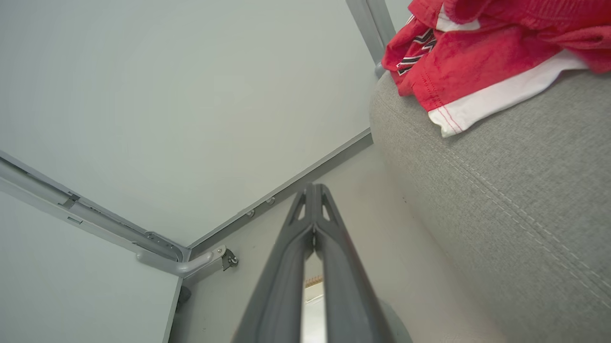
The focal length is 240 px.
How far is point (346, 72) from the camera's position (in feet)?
2.067

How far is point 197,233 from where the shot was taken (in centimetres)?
93.8

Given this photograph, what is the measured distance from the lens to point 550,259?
0.481 ft

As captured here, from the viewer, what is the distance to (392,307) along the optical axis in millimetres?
485

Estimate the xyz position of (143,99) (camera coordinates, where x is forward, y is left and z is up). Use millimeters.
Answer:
(598, 426, 235)

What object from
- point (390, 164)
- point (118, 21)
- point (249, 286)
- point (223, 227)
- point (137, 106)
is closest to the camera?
point (390, 164)

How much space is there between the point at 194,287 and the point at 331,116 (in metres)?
0.846

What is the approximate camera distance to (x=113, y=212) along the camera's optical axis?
2.665 feet

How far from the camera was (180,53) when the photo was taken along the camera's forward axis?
1.796ft

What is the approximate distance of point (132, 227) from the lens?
2.805 feet

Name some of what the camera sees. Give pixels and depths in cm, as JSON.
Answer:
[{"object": "clothing", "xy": [477, 53], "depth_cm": 20.1}]

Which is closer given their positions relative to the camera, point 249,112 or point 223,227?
point 249,112

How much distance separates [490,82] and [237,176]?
2.347ft

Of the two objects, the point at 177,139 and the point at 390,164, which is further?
the point at 177,139

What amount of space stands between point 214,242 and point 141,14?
32.49 inches

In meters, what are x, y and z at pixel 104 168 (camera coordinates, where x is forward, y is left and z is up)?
(0.701, 0.624, 0.065)

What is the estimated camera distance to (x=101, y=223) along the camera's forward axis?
0.759 meters

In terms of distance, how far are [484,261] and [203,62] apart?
0.669m
